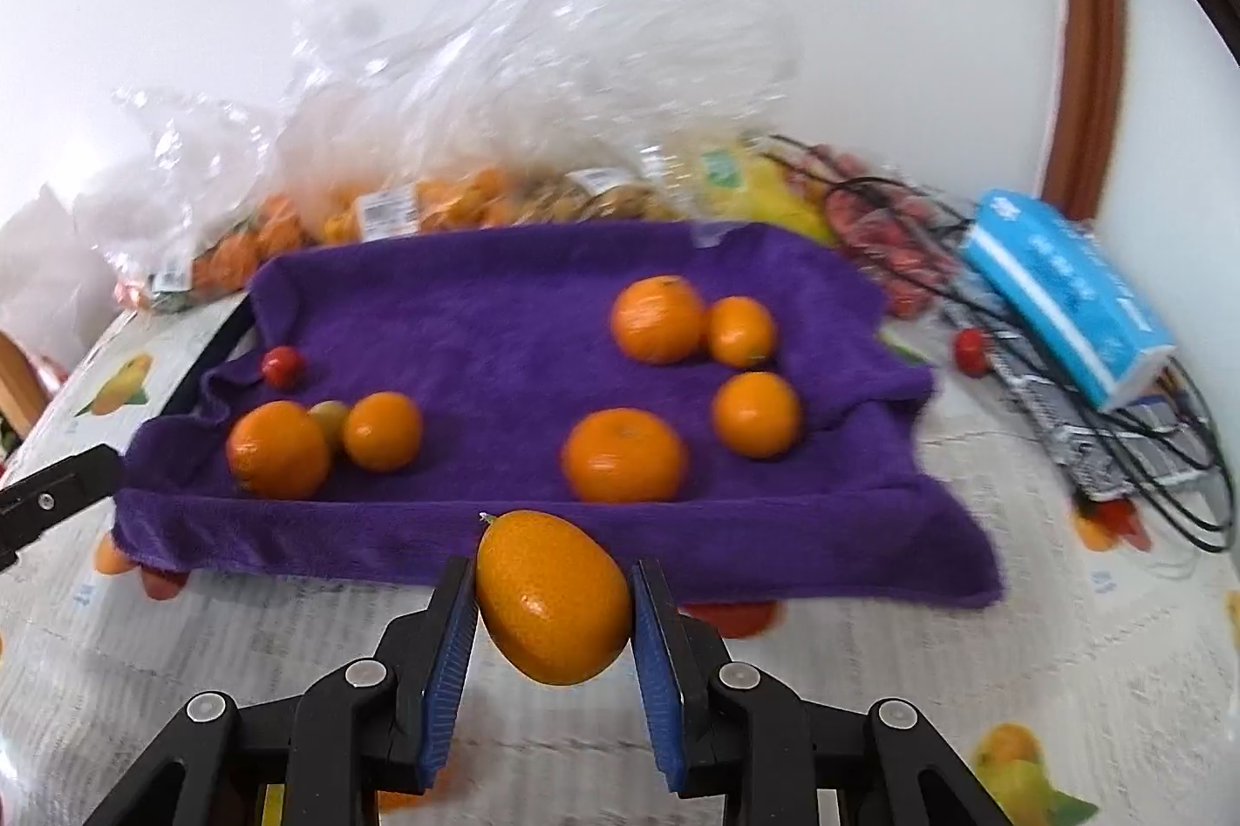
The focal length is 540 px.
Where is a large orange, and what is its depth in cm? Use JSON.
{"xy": [622, 455], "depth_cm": 18.0}
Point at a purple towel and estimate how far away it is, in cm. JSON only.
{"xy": [491, 325], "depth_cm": 28.8}
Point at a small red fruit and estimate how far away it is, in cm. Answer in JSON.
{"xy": [282, 365], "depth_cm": 25.4}
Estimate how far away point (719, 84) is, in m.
0.247
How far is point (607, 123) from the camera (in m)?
0.281
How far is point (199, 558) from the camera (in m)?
0.184
